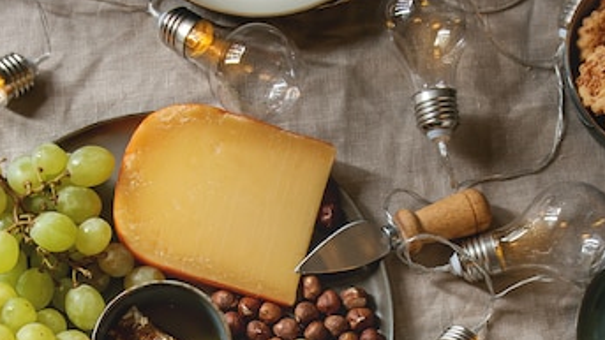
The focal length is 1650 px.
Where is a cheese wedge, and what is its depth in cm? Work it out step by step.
Pixel: (221, 198)
Edge pixels: (120, 168), (313, 228)
Span in pixels = sqrt((313 - 120)^2 + (228 - 168)^2) = 202 px
Actual span: about 12.7 cm
Depth = focal length * actual span / span in pixels = 1650 * 12.7 / 202 = 103.7 cm
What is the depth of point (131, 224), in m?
1.03
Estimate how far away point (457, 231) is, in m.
1.06
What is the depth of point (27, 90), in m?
1.07
